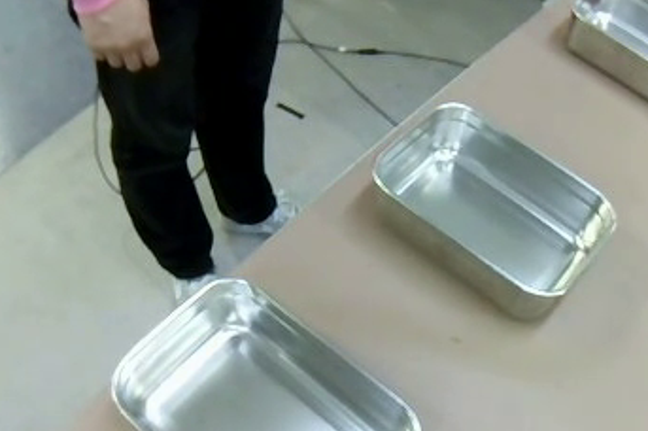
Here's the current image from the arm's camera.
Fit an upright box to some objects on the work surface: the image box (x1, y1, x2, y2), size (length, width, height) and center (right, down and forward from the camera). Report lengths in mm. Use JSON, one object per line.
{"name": "silver metal tray", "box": [374, 104, 616, 319], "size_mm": [184, 141, 55], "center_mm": [134, -6, 556]}

